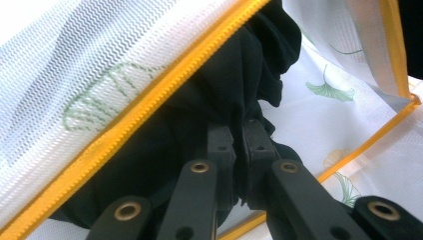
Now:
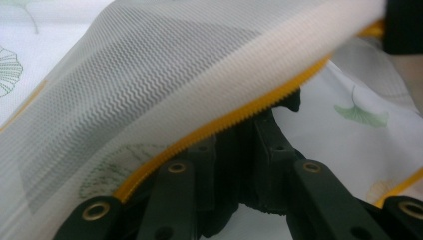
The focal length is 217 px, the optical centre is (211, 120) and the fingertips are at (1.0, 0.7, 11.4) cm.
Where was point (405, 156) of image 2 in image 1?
[363, 128]
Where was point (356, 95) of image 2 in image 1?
[327, 74]
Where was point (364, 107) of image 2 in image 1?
[334, 85]
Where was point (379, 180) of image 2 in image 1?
[337, 149]
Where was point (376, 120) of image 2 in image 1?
[344, 96]
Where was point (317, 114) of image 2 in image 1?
[289, 89]
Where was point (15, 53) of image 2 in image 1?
out of view
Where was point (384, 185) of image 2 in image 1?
[341, 153]
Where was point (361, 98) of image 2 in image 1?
[332, 76]
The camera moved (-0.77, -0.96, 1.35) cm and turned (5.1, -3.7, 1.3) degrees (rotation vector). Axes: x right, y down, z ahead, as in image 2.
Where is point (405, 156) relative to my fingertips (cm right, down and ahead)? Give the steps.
Match in image 1: (363, 128)
Lens distortion: small
Corrected for the turn = (363, 128) rotated by (-5.1, 3.7, -1.3) degrees = (386, 145)
Disparity in x = 386 − 405 = -19 px
Pixels from centre = 386 − 211 = 175 px
Depth = (focal length × move right − pixels from centre × move ahead) / disparity = (217 × (-0.77) − 175 × 1.35) / (-19) = (-167.09 − 236.25) / (-19) = -403.34 / (-19) = 21.2 cm
Right of the camera ≈ 19.1 cm
Down from the camera ≈ 3.6 cm
From the fingertips = (right, down, depth) − fingertips = (19.1, 3.6, 21.2) − (1.0, 0.7, 11.4) = (18.1, 2.9, 9.8) cm
Between the fingers? no
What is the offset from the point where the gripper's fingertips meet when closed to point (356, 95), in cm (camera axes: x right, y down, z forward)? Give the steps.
Match in image 1: (327, 74)
Lens distortion: small, but the point shifts too little to triangulate reliably
Depth ≈ 26.0 cm
Right of the camera = (x − centre x) × depth / focal length = (356 − 211) × 26.0 / 217 = 17.4 cm
Down from the camera = (y − centre y) × depth / focal length = (95 − 120) × 26.0 / 217 = -3.0 cm
From the fingertips = (right, down, depth) − fingertips = (17.4, -3.0, 26.0) − (1.0, 0.7, 11.4) = (16.4, -3.7, 14.6) cm
Between the fingers? no
